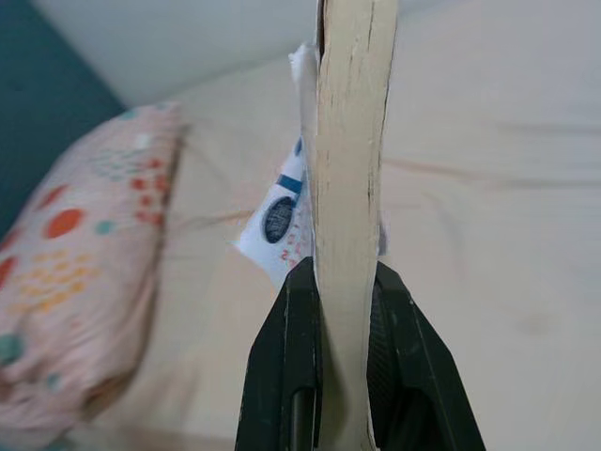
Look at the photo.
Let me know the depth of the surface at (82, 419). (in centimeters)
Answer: 49.0 cm
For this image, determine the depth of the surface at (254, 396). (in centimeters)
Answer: 6.4 cm
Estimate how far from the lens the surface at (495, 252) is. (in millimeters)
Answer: 409 mm
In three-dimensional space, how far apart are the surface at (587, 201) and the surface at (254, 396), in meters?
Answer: 0.460 m
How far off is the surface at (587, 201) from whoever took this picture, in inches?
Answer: 15.7 in
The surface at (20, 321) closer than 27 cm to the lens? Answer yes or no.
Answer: No
